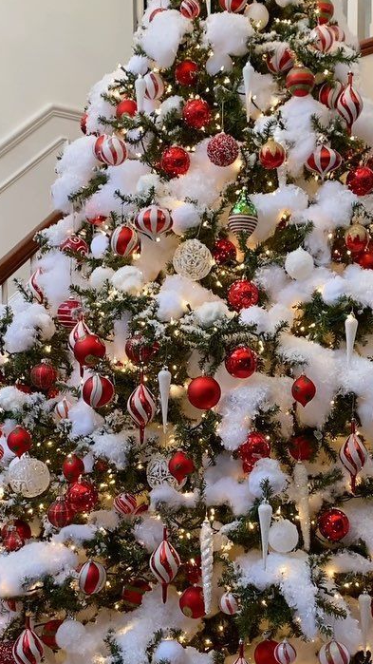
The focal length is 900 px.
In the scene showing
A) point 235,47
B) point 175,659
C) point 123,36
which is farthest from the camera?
point 123,36

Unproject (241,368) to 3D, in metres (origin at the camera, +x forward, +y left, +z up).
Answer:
(2.00, -0.12, -0.08)

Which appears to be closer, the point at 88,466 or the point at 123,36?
the point at 88,466

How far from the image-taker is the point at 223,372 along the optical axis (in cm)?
216

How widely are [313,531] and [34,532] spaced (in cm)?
74

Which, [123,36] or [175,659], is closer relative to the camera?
[175,659]

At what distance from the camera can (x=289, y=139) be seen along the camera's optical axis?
228 centimetres

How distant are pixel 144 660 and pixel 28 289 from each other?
45.0 inches

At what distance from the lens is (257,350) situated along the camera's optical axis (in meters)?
2.08

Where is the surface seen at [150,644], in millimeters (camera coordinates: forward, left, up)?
(2011, 83, -709)

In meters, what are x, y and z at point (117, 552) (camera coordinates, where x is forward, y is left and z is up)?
(2.17, 0.17, -0.53)

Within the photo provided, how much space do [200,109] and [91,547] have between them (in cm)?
111

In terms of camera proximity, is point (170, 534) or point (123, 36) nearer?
point (170, 534)

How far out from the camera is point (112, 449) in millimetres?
2132

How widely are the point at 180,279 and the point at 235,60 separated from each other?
1.97 ft

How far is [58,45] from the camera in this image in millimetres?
4373

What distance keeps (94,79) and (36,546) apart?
2.90m

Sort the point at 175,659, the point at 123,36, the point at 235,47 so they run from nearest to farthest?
the point at 175,659, the point at 235,47, the point at 123,36

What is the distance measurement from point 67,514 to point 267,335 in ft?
2.06

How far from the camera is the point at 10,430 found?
243 cm

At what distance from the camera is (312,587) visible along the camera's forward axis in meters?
1.88

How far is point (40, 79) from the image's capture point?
14.1 ft

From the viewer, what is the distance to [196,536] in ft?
6.98
